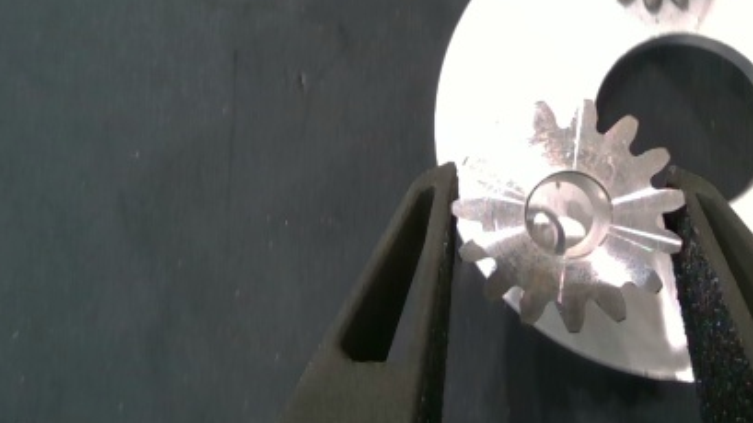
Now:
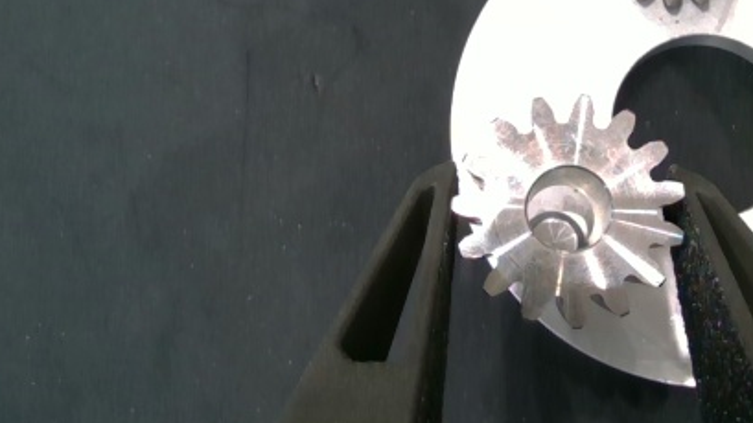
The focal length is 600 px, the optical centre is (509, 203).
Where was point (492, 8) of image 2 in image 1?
[476, 7]
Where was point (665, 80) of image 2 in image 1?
[646, 77]
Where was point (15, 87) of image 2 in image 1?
[2, 86]
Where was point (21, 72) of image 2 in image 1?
[8, 71]
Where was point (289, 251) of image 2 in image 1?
[277, 247]
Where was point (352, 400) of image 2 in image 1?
on the gripper
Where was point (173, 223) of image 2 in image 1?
[161, 220]
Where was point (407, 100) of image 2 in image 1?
[393, 98]
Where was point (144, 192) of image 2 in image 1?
[132, 189]
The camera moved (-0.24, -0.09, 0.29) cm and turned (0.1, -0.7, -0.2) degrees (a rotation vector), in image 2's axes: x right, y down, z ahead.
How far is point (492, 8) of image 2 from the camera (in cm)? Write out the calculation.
In image 1: (476, 7)
Lens distortion: small
Without the rotation = (476, 7) rotated by (-0.1, 0.7, 0.2) degrees = (484, 8)
Shift in x = 484 - 492 = -8 px, too small to triangulate
Depth by eye: about 16.8 cm
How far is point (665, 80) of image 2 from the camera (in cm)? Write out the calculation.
In image 1: (646, 77)
Lens distortion: small
Without the rotation = (646, 77) rotated by (-0.1, 0.7, 0.2) degrees = (654, 78)
Shift in x = 654 - 665 = -11 px
Pixels from centre = 654 - 509 = 145 px
Depth = (focal length * move right - pixels from centre * move ahead) / shift = (600 * (-0.24) - 145 * 0.29) / (-11) = (-144 - 42.05) / (-11) = -186.05 / (-11) = 16.9 cm
